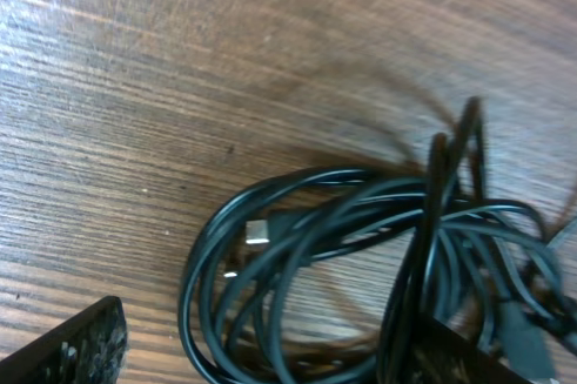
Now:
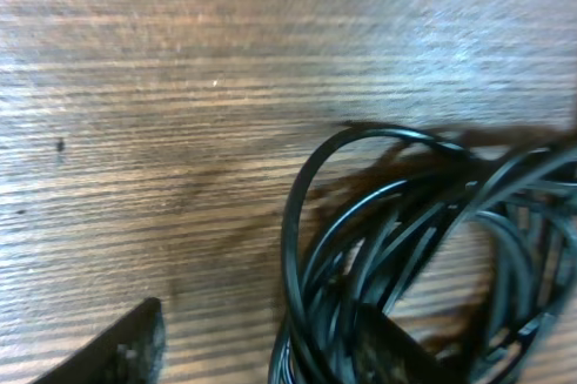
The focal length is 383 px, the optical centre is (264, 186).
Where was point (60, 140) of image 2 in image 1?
[232, 146]
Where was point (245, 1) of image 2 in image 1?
[387, 93]
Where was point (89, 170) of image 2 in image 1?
[240, 173]
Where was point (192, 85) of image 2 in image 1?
[332, 137]
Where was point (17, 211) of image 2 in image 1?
[180, 186]
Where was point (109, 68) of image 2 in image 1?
[284, 109]
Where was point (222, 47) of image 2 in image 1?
[362, 118]
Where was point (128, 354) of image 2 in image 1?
on the gripper
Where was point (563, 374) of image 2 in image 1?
out of view
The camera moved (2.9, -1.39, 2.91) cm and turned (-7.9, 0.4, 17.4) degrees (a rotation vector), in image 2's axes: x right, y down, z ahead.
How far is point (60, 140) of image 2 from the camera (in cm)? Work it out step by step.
In image 1: (232, 146)
Lens distortion: small
Without the rotation = (232, 146) rotated by (7.9, -0.4, -17.4) degrees = (210, 104)
Parallax in x = 210 - 60 = 150 px
Pixels from centre = 210 - 264 = -54 px
Depth = (focal length * move right - pixels from centre * move ahead) / parallax = (383 * 2.9 - (-54) * 2.91) / 150 = (1110.7 - (-157.14)) / 150 = 1267.84 / 150 = 8.5 cm
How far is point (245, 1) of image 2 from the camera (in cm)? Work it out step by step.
In image 1: (387, 93)
Lens distortion: small
Without the rotation = (387, 93) rotated by (7.9, -0.4, -17.4) degrees = (347, 1)
Parallax in x = 347 - 245 = 102 px
Pixels from centre = 347 - 264 = 83 px
Depth = (focal length * move right - pixels from centre * move ahead) / parallax = (383 * 2.9 - 83 * 2.91) / 102 = (1110.7 - 241.53) / 102 = 869.17 / 102 = 8.5 cm
